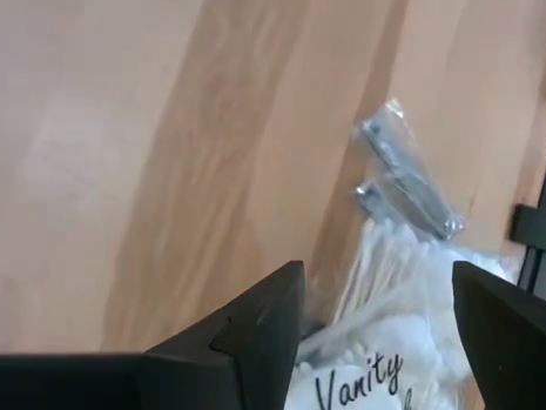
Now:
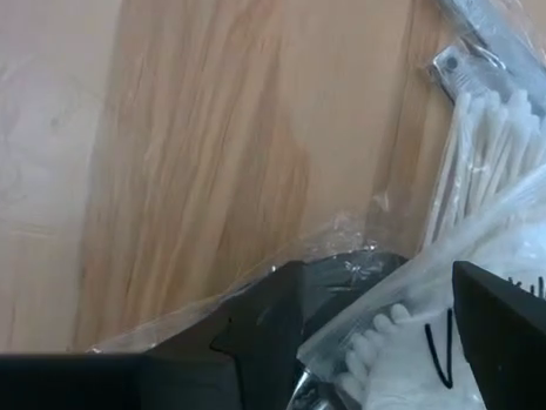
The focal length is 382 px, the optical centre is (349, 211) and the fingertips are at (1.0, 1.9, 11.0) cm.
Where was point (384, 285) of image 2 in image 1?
[305, 344]
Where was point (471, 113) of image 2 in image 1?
[372, 235]
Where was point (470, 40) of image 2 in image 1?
[387, 175]
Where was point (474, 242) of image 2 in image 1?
[368, 321]
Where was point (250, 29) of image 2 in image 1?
[231, 168]
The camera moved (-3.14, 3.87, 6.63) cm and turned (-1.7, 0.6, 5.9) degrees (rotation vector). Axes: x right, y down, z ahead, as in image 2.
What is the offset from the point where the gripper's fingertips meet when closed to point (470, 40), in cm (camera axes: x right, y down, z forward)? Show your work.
Match in image 1: (387, 175)
Lens distortion: small
Corrected for the turn = (387, 175) rotated by (1.7, -0.6, -5.9) degrees = (379, 160)
Shift in y = 160 - 40 = 120 px
Pixels from centre = 160 - 211 = -51 px
Depth = (focal length × move down - pixels from centre × move ahead) / shift = (382 × 3.87 - (-51) × 6.63) / 120 = (1478.34 - (-338.13)) / 120 = 1816.47 / 120 = 15.1 cm
Right of the camera = (x - centre x) × depth / focal length = (470 - 349) × 15.1 / 382 = 4.8 cm
Down from the camera = (y - centre y) × depth / focal length = (40 - 211) × 15.1 / 382 = -6.8 cm
From the fingertips = (right, down, depth) - fingertips = (4.8, -6.8, 15.1) - (1.0, 1.9, 11.0) = (3.8, -8.7, 4.1) cm
Between the fingers? no
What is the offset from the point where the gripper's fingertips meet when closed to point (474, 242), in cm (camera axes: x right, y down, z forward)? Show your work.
Match in image 1: (368, 321)
Lens distortion: small
Corrected for the turn = (368, 321) rotated by (1.7, -0.6, -5.9) degrees = (374, 306)
Shift in x = 374 - 474 = -100 px
Pixels from centre = 374 - 349 = 25 px
Depth = (focal length × move right - pixels from centre × move ahead) / shift = (382 × (-3.14) - 25 × 6.63) / (-100) = (-1199.48 - 165.75) / (-100) = -1365.23 / (-100) = 13.7 cm
Right of the camera = (x - centre x) × depth / focal length = (474 - 349) × 13.7 / 382 = 4.5 cm
Down from the camera = (y - centre y) × depth / focal length = (242 - 211) × 13.7 / 382 = 1.1 cm
From the fingertips = (right, down, depth) - fingertips = (4.5, 1.1, 13.7) - (1.0, 1.9, 11.0) = (3.5, -0.8, 2.7) cm
Between the fingers? no
